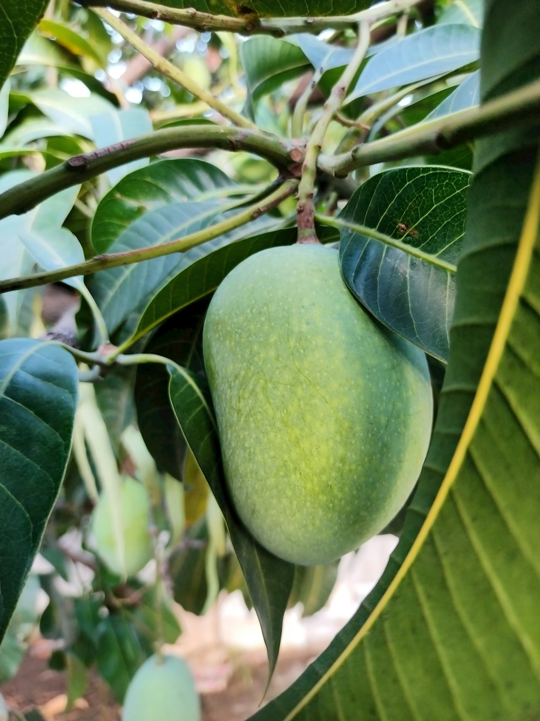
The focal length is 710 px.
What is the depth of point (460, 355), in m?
0.151
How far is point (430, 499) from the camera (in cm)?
15.3
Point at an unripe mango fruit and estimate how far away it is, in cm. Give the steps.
Pixel: (311, 405)
Opposite edges: (277, 247), (346, 552)
Apparent span = √((346 - 277)² + (552 - 247)²) = 313 px
Real span ≈ 9.9 cm
Depth = focal length · real span / apparent span = 710 · 9.9 / 313 = 22.5 cm
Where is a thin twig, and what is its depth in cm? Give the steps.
Pixel: (320, 135)
Opposite edges: (298, 242), (361, 23)
Apparent span = √((361 - 298)² + (242 - 23)²) = 228 px
Real span ≈ 8.1 cm
Depth = focal length · real span / apparent span = 710 · 8.1 / 228 = 25.2 cm
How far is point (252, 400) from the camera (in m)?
0.225
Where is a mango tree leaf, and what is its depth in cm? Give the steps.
Pixel: (243, 544)
Opposite edges: (176, 367), (274, 667)
Apparent span = √((274 - 176)² + (667 - 367)²) = 316 px
Real span ≈ 11.1 cm
Depth = focal length · real span / apparent span = 710 · 11.1 / 316 = 24.9 cm
